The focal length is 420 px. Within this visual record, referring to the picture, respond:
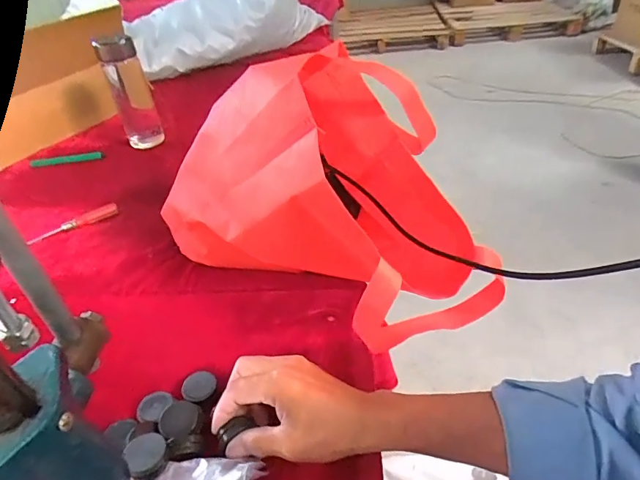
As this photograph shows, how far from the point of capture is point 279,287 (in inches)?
20.96

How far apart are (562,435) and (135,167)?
2.708ft

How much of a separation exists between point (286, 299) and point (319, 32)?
1206 mm

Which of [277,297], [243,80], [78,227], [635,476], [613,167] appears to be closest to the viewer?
[635,476]

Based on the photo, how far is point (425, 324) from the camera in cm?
42.9

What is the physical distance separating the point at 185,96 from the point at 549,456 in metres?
1.094

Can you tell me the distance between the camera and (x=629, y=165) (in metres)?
2.180

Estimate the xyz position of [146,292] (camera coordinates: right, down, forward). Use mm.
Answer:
(-229, 69, 553)

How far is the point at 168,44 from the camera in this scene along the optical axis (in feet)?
3.872

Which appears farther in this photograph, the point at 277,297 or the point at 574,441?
the point at 277,297

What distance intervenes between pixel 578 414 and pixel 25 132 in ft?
3.487

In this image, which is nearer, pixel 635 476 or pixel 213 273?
pixel 635 476

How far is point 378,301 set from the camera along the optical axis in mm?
335

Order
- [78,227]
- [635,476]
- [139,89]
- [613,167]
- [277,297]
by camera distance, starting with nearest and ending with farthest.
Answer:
[635,476], [277,297], [78,227], [139,89], [613,167]

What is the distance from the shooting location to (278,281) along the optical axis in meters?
0.536

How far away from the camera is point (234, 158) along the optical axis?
0.427m

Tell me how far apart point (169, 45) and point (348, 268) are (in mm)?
1049

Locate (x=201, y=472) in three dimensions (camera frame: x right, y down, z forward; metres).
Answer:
(-0.092, 0.180, 0.325)

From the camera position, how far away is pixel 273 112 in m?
0.365

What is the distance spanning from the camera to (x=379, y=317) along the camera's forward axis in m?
0.343

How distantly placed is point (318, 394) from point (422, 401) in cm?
9.2

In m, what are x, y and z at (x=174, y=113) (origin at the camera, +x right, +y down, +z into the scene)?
(-0.357, -0.310, 1.029)
